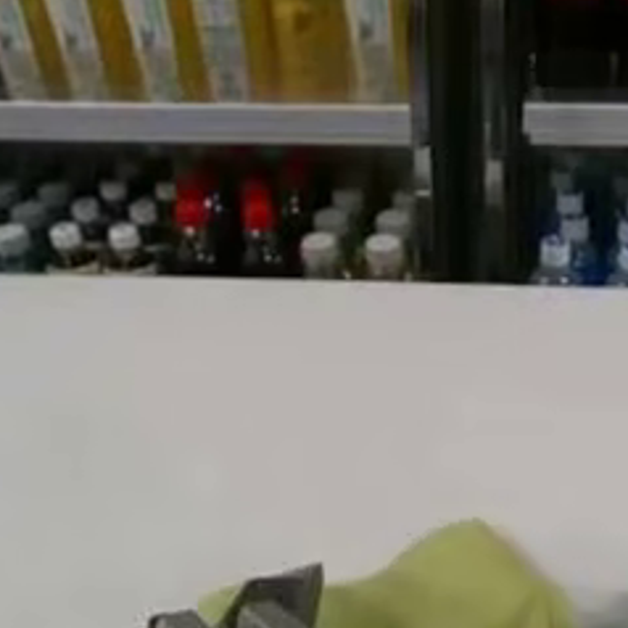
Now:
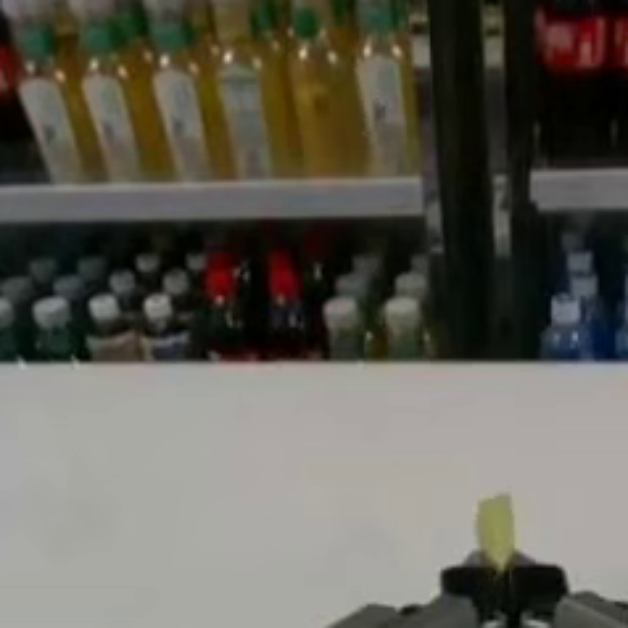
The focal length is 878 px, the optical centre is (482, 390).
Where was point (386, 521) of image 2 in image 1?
[380, 452]
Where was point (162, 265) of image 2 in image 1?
[128, 193]
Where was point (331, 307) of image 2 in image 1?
[308, 242]
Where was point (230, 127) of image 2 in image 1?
[204, 42]
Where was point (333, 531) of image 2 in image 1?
[320, 463]
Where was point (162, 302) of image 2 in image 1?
[128, 231]
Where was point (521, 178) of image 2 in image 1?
[514, 113]
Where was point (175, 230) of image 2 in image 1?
[143, 156]
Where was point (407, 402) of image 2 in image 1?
[402, 325]
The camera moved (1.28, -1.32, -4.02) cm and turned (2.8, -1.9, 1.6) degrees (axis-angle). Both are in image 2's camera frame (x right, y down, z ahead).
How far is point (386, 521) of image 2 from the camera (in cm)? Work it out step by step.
Same point in image 1: (380, 452)
Lens distortion: small
Without the rotation = (380, 452) rotated by (-2.8, 1.9, -1.6) degrees = (411, 497)
Parallax in x = 411 - 386 = 25 px
Pixels from centre = 411 - 482 = -71 px
Depth = (focal length · move right - pixels from centre · move ahead) / parallax = (878 · 1.28 - (-71) · (-4.02)) / 25 = (1123.84 - 285.42) / 25 = 838.42 / 25 = 33.5 cm
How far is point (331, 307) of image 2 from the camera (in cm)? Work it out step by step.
Same point in image 1: (308, 242)
Lens distortion: small
Without the rotation = (308, 242) rotated by (-2.8, 1.9, -1.6) degrees = (336, 291)
Parallax in y = 291 - 307 = -16 px
Pixels from centre = 291 - 390 = -99 px
Depth = (focal length · move down - pixels from centre · move ahead) / parallax = (878 · (-1.32) - (-99) · (-4.02)) / (-16) = (-1158.96 - 397.98) / (-16) = -1556.94 / (-16) = 97.3 cm
